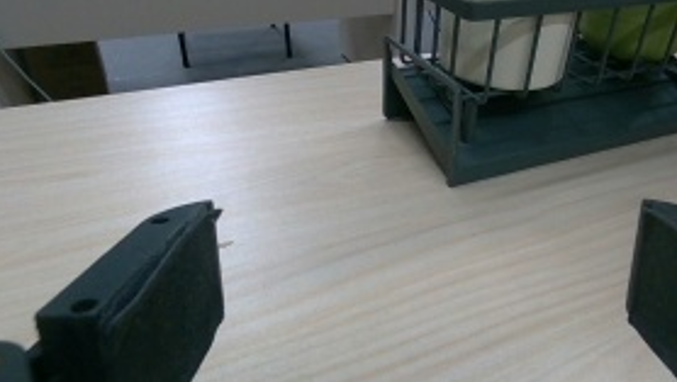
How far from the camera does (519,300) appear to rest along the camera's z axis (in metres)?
0.230

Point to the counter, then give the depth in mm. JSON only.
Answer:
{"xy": [356, 263], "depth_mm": 254}

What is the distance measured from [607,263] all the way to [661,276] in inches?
7.00

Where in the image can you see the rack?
(575, 57)

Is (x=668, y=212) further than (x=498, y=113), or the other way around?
(x=498, y=113)

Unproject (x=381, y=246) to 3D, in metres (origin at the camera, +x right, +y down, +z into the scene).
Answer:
(0.022, 0.028, 0.263)

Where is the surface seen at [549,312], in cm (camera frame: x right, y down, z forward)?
(9.2, 5.3, 22.3)

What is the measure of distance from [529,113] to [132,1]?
4.520 ft

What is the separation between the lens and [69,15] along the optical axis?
1424mm

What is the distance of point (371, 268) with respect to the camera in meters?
0.250

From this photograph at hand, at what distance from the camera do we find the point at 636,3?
10.86 inches

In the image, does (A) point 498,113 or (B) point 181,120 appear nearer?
(A) point 498,113

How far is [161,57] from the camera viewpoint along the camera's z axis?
2.224 metres

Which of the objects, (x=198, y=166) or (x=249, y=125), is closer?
(x=198, y=166)

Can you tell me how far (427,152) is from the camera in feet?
1.118

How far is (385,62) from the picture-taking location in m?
0.354

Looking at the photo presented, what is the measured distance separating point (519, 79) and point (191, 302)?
255 millimetres

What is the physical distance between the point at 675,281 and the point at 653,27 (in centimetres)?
29.9

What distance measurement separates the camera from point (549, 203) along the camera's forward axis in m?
0.291
